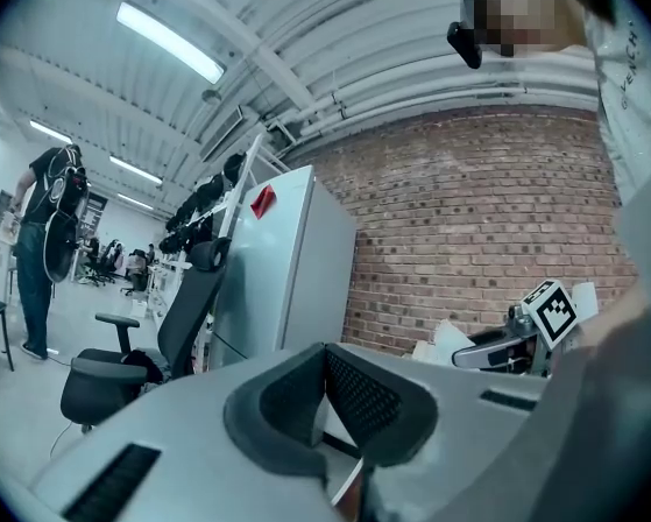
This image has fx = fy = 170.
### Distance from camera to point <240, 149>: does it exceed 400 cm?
No

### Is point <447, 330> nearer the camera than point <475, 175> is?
Yes

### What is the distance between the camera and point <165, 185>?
289.2 cm

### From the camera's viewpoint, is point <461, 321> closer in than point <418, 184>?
Yes

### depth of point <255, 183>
105.2 cm

